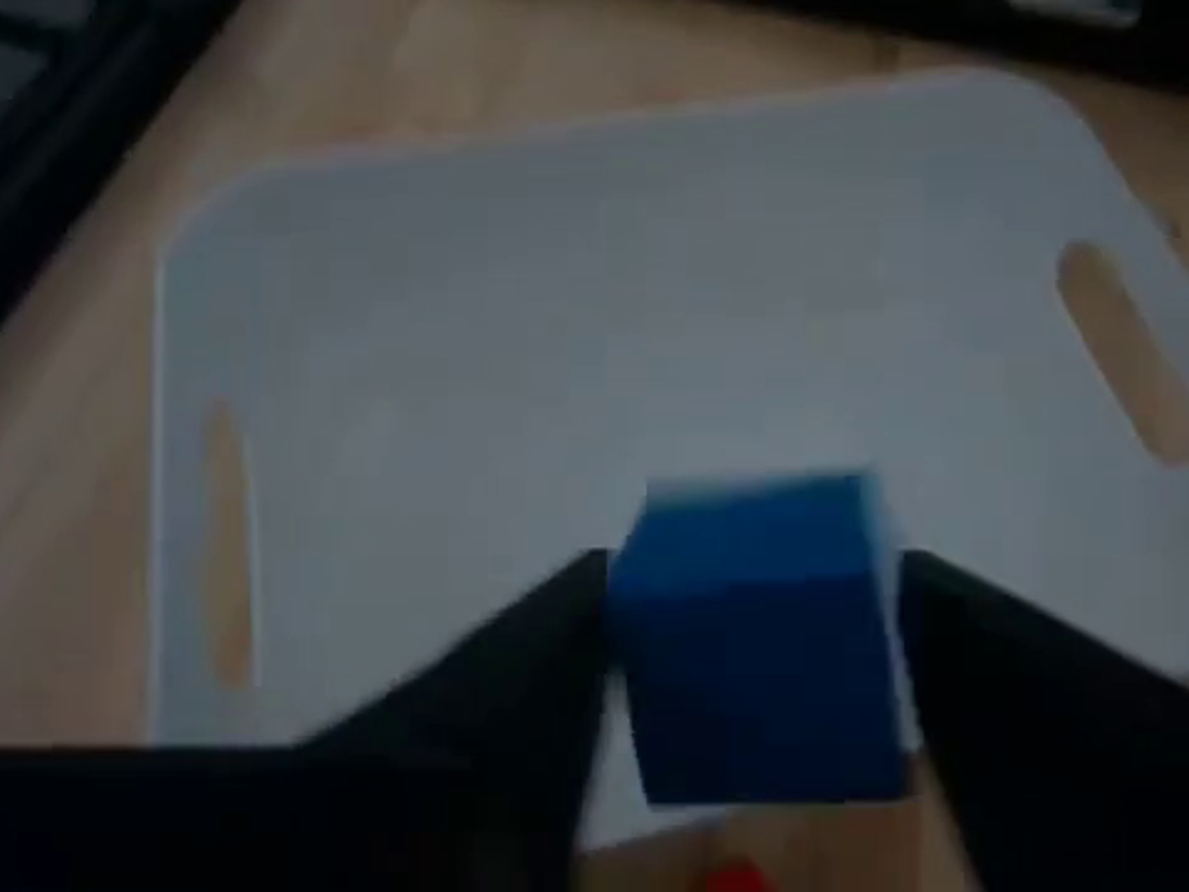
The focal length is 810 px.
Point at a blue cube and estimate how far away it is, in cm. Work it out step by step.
Position in the image: (756, 638)
Opposite edges: (617, 654), (891, 633)
Span in the image = √((891 − 617)² + (654 − 633)²) = 275 px
Actual span ≈ 3.1 cm
Distance = focal length × actual span / span in the image = 810 × 3.1 / 275 = 9.1 cm
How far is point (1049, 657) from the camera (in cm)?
7.3
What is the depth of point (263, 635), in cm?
19.1
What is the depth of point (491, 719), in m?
0.062
